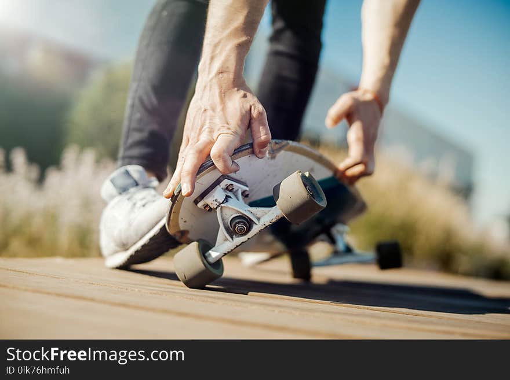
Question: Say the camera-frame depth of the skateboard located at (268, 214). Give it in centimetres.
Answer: 99.9 cm

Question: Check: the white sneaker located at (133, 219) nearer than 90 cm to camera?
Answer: No

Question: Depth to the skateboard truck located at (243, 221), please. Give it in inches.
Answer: 39.5 in

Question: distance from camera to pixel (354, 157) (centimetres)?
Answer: 124.8 cm

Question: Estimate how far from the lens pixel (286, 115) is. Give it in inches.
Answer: 55.2 in

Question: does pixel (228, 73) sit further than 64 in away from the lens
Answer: No

